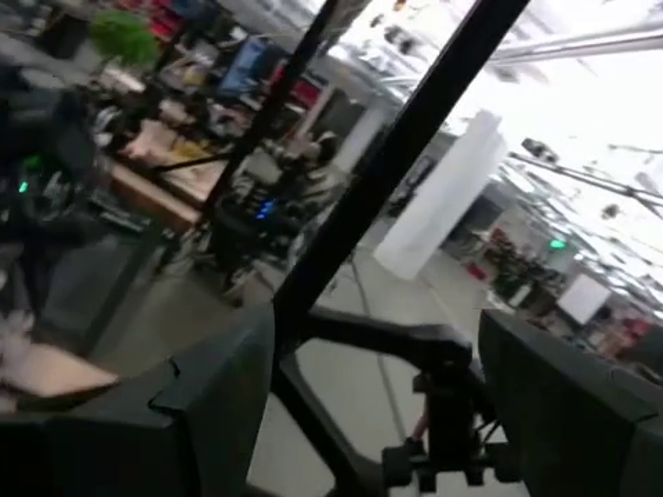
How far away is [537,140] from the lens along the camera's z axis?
4.93 m

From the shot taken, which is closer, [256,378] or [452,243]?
[256,378]

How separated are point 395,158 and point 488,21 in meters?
0.15

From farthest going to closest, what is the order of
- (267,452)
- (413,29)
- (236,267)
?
(413,29) → (236,267) → (267,452)

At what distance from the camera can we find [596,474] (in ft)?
0.21

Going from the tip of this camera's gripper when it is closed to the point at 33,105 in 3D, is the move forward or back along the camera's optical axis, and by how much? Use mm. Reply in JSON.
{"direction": "forward", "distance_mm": 332}

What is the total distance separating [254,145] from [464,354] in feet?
3.99

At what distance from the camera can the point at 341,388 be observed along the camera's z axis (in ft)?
9.55

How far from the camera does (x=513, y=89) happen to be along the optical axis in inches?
198.25

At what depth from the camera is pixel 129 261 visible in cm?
150.6

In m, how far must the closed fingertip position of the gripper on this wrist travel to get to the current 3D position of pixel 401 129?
0.34

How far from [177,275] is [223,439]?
2888 mm

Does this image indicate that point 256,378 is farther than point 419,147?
No

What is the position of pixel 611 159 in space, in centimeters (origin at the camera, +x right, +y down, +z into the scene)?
(286.8, -91.3, 448.1)

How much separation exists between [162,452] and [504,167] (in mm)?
5607

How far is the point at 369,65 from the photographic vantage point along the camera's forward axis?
15.517ft

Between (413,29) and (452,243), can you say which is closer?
(413,29)

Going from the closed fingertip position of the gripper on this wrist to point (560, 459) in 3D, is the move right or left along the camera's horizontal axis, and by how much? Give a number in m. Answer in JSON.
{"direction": "right", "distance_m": 0.026}

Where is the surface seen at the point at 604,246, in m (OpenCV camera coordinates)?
(2.854, -0.021, 4.571)

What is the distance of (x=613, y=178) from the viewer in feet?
14.53

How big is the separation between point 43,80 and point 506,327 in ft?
1.78

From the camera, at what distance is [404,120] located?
42.0 cm

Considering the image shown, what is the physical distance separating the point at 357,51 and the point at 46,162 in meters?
4.75

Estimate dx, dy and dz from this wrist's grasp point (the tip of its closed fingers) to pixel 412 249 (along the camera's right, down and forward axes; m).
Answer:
(1.009, -0.010, 5.518)

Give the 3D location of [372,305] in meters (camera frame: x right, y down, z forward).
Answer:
(0.400, 0.559, 4.358)

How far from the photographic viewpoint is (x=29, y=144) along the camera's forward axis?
1.394ft

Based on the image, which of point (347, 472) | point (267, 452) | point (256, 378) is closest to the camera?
point (256, 378)
